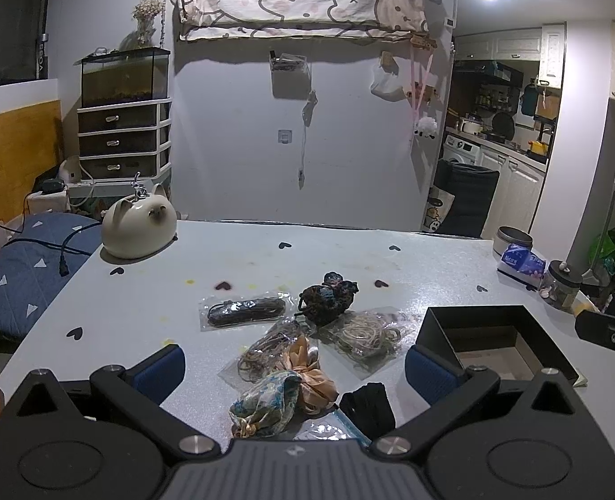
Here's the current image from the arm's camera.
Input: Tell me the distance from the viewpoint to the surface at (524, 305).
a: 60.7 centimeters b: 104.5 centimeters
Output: a
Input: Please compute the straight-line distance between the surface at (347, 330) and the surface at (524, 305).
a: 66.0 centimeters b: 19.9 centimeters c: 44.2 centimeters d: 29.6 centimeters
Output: c
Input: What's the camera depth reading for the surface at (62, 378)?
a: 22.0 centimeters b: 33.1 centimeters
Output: b
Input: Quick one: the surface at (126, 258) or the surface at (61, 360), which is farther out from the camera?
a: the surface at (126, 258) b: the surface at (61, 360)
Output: a
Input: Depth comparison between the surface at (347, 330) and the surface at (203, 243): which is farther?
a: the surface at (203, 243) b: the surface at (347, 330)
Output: a
